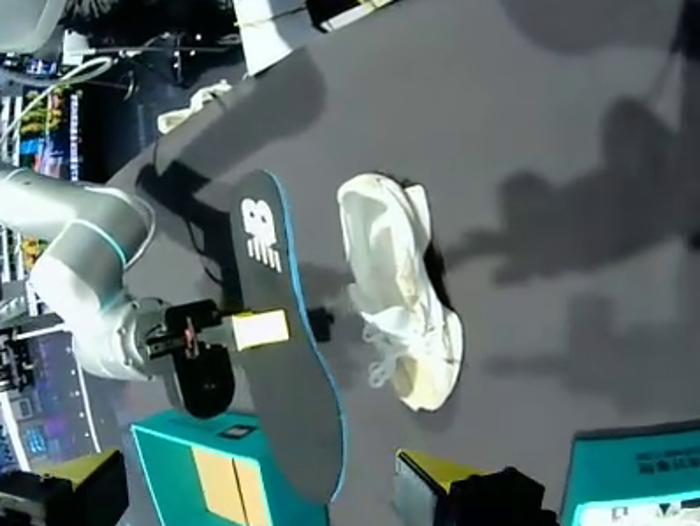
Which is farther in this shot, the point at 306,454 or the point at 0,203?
the point at 0,203

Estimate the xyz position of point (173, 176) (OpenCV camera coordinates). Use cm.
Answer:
(-35.8, -19.2, 70.4)

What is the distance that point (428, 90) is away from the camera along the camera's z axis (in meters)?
0.46

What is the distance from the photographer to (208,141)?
0.65 metres

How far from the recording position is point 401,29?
0.46 metres

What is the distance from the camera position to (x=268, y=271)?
0.27 m

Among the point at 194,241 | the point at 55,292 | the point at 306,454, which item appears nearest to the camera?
the point at 306,454

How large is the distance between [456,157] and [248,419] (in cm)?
54.4

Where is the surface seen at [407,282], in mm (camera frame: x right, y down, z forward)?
(58, 18, 375)

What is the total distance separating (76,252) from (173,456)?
55.7cm

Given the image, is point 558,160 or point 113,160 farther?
point 113,160

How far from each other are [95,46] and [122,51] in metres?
0.14

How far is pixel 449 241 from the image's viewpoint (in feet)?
1.50

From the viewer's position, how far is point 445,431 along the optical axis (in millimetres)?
462

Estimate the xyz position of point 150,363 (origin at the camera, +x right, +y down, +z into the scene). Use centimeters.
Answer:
(-19.6, 9.6, 32.1)

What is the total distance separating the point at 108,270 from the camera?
1.228ft

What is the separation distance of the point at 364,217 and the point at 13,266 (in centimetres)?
236.6

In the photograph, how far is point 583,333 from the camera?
0.38 m

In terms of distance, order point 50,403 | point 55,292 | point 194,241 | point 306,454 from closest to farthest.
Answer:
point 306,454
point 55,292
point 194,241
point 50,403

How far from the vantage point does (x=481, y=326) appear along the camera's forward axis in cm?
44.2

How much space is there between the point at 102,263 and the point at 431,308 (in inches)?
15.14

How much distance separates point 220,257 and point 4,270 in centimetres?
204.3

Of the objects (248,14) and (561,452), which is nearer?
(561,452)
